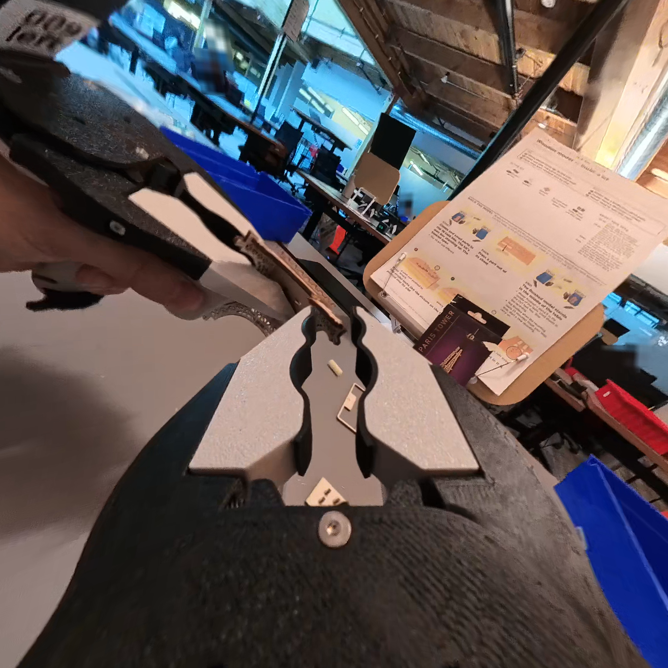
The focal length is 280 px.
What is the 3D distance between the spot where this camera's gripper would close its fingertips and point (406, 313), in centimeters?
34.4

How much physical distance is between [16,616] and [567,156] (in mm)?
832

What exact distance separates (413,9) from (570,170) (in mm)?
6397

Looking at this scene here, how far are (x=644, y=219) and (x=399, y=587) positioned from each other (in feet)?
2.243

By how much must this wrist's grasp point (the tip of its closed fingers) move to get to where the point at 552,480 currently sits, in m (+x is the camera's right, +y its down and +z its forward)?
(0.429, 0.302, 0.397)

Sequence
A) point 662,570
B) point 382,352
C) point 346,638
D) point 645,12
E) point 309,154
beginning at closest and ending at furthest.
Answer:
point 346,638 → point 382,352 → point 662,570 → point 645,12 → point 309,154

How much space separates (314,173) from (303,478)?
501.8cm

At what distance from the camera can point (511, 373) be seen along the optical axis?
1.397 feet

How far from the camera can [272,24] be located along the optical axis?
486.3 centimetres

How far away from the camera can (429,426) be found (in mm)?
73

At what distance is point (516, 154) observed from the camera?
0.531 meters

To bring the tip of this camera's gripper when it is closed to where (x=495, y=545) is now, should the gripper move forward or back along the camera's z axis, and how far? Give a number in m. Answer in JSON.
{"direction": "back", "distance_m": 0.105}

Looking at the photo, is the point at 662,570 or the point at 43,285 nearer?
the point at 43,285

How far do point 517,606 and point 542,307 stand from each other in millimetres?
508

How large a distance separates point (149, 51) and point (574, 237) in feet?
16.535

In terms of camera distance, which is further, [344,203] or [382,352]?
[344,203]

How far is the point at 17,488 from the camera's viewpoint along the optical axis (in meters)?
0.159

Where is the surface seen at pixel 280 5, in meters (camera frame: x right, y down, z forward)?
(-0.871, -5.355, 4.572)

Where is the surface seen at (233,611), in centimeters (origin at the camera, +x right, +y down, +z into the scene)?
(-1.5, 4.0, 4.1)

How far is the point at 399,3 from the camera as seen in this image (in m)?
4.181

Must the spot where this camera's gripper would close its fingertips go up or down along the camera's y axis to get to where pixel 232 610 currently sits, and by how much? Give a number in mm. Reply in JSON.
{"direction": "down", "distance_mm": 55}

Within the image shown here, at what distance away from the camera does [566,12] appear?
3.072m

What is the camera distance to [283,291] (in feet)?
0.567

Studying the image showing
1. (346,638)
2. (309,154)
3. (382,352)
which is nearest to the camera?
(346,638)

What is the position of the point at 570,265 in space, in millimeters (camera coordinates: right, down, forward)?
(378, -110, 448)

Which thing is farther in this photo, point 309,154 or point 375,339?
point 309,154

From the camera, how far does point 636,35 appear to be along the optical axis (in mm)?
2166
